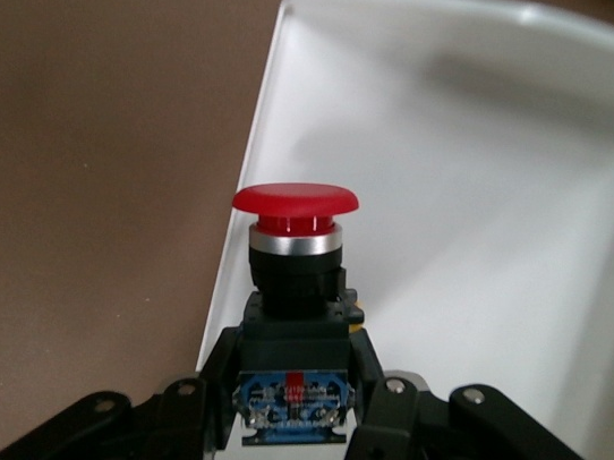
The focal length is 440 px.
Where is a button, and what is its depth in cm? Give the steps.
Location: (296, 201)
Endpoints: (237, 209), (355, 209)
Size in pixels = 355 - 237 = 118 px
True size ≈ 4.0 cm
Distance = focal length · true size / size in pixels = 440 · 4.0 / 118 = 14.9 cm
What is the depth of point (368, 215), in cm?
21.3
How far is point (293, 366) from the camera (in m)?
0.14
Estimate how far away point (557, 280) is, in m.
0.22
